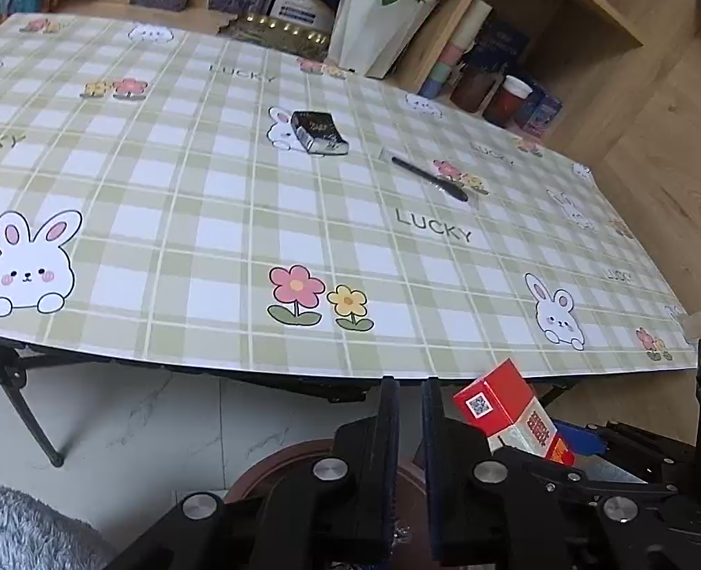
[INFO] the small dark box near 320,132 vs the point at 529,396 depth delta (mm): 180
[INFO] the point at 629,346 vs the point at 197,241 depth delta (mm): 137
[INFO] the point at 647,117 vs the black pen near 441,182 depth delta (mm): 266
